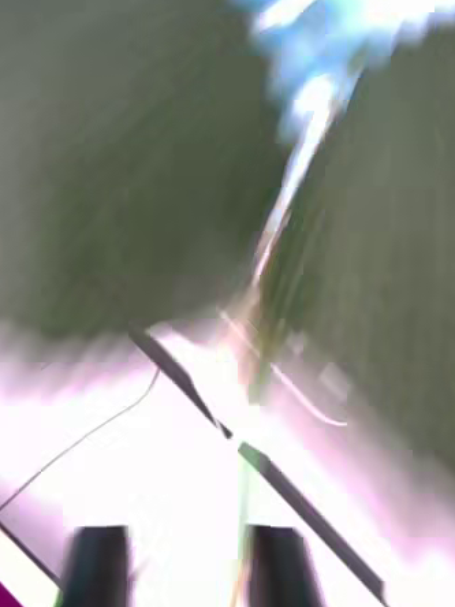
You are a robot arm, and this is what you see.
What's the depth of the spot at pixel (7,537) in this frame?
1.27 m
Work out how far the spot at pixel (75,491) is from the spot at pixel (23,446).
0.19 m
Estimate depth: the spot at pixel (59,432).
1.51 m
